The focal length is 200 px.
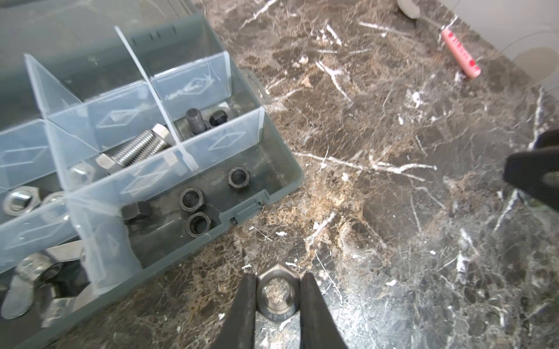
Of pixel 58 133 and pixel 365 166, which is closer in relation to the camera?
pixel 58 133

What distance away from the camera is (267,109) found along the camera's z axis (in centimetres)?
23.4

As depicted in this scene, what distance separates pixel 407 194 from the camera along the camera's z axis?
22.0 cm

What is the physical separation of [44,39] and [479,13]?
68.4cm

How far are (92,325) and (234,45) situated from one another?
0.303 m

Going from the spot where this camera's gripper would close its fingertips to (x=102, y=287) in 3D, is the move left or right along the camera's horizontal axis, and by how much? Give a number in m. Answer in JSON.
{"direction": "left", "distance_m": 0.102}

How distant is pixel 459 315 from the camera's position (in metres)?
0.186

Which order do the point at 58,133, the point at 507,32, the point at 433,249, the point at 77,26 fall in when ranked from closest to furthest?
the point at 58,133 < the point at 433,249 < the point at 77,26 < the point at 507,32

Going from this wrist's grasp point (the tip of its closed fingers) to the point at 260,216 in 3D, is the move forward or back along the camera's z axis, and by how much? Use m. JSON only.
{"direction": "forward", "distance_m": 0.099}

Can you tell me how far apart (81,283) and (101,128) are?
0.393ft

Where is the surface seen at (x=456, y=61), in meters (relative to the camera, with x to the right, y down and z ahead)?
(0.275, -0.162, 0.302)

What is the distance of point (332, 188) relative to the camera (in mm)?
212

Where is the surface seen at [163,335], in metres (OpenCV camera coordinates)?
(-0.090, 0.119, 0.155)

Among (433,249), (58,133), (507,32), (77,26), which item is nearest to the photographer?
(58,133)

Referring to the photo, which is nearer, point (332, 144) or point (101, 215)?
point (101, 215)

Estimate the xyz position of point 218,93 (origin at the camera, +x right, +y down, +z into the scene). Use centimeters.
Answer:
(-6.4, -8.2, 21.4)

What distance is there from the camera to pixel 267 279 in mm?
93

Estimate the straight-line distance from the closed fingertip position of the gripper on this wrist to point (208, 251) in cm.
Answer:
10.4

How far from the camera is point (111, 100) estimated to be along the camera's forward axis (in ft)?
0.508

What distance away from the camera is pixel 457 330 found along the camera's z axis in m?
0.182

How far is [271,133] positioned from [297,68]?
131mm

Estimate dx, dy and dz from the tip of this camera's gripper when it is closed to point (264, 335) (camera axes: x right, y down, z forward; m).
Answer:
(-0.010, 0.074, 0.068)

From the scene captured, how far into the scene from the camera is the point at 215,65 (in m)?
0.184

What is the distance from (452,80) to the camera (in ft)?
0.944

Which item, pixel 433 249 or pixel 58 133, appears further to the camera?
pixel 433 249

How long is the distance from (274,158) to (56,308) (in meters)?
0.194

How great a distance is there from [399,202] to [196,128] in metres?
0.224
